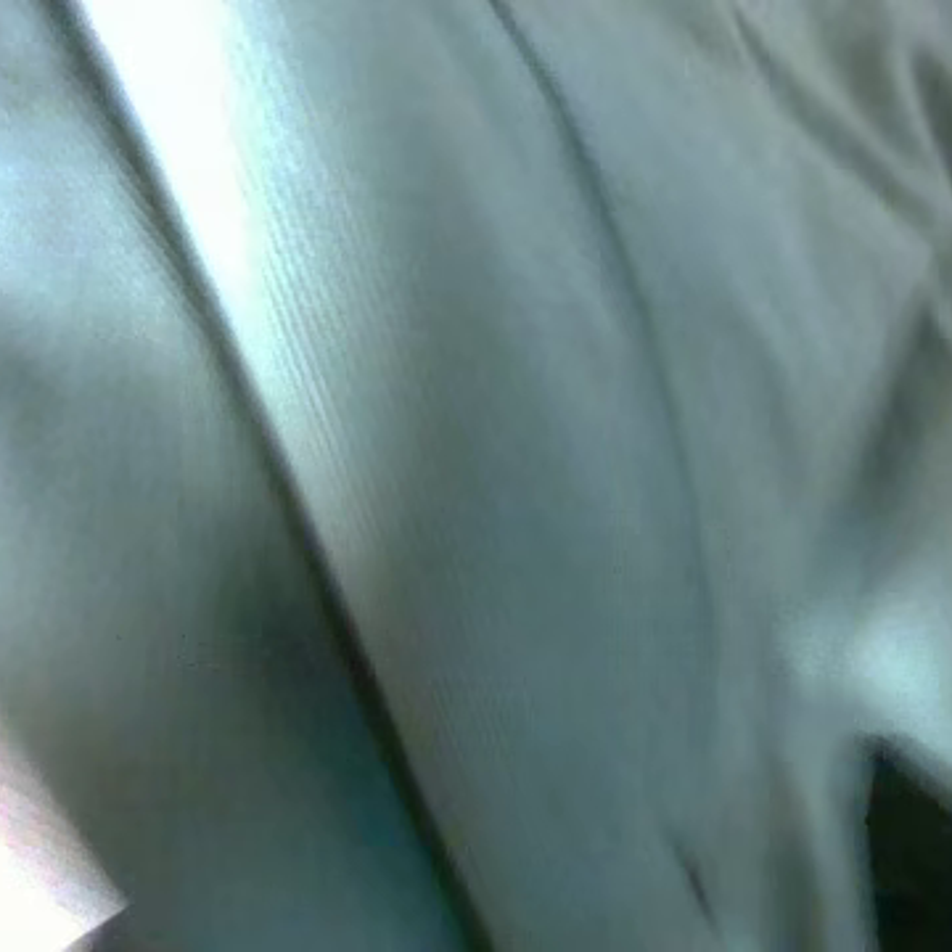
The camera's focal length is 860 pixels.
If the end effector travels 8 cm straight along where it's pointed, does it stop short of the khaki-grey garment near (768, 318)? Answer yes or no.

Yes.

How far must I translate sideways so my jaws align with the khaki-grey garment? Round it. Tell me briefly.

Probably 5 cm to the right.

